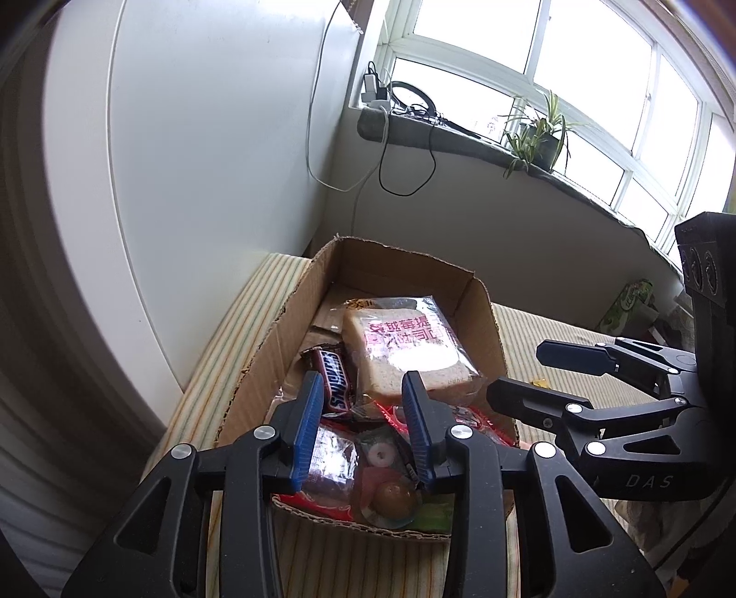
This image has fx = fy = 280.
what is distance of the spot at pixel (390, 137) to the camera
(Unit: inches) Roughly 23.0 in.
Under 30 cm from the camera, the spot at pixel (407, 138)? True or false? False.
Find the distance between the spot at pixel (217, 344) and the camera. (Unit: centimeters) Roughly 24.0 cm.
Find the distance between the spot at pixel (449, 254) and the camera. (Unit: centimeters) Roughly 74.6 cm.
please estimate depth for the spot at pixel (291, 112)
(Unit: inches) Roughly 11.3 in.
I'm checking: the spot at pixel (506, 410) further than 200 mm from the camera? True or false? False.
